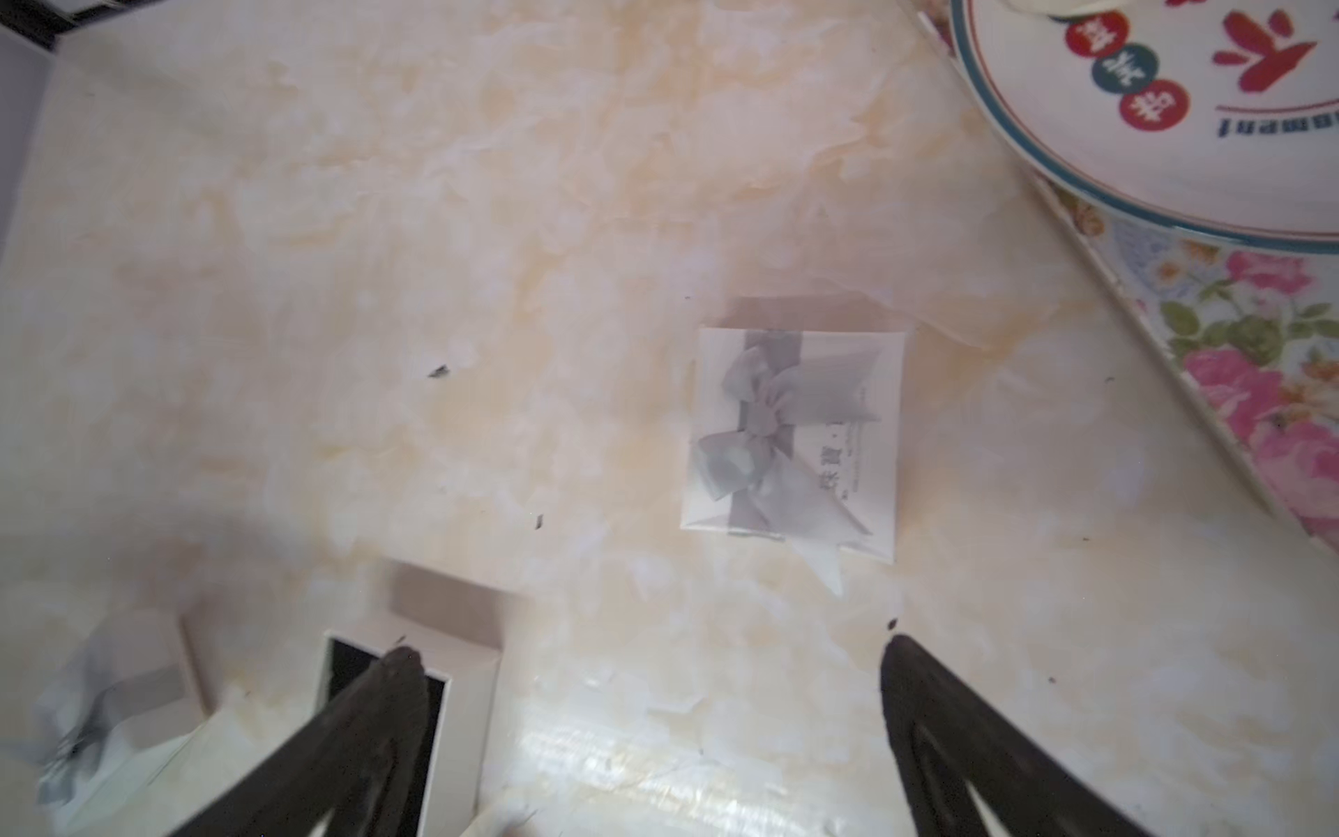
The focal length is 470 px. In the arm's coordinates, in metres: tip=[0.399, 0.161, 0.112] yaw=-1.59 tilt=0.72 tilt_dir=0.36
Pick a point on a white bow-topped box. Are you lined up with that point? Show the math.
White bow-topped box: at (816, 466)
Spot straight below the gripper: (733, 586)
Offset right in the image ≈ 0.035 m
Offset up in the image ≈ 0.045 m
Image right, in the arm's axes = (cos(yaw), sin(yaw)) = (cos(-1.59), sin(-1.59)) = (-0.019, -1.000)
Image up, in the arm's axes = (-sin(yaw), cos(yaw)) = (1.000, -0.019)
Move = offset right × image right + offset up × image up = 0.035 × (-0.019, -1.000) + 0.045 × (1.000, -0.019) = (0.044, -0.036) m
Goal = tip + move = (0.399, 0.161) + (0.044, -0.036) = (0.443, 0.125) m
Length of the move = √(0.044² + (-0.036)²) = 0.057 m
Lined up (within 0.02 m)? 0.057 ≥ 0.02, so no
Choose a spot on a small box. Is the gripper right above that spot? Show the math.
Small box: at (457, 664)
Spot straight below the gripper: (733, 586)
Offset right in the image ≈ -0.118 m
Offset up in the image ≈ -0.034 m
Image right, in the arm's axes = (cos(yaw), sin(yaw)) = (cos(-1.59), sin(-1.59)) = (-0.019, -1.000)
Image up, in the arm's axes = (-sin(yaw), cos(yaw)) = (1.000, -0.019)
Move = offset right × image right + offset up × image up = -0.118 × (-0.019, -1.000) + (-0.034) × (1.000, -0.019) = (-0.032, 0.119) m
Goal = tip + move = (0.399, 0.161) + (-0.032, 0.119) = (0.367, 0.280) m
Length of the move = √((-0.032)² + 0.119²) = 0.123 m
Lined up (within 0.02 m)? 0.123 ≥ 0.02, so no
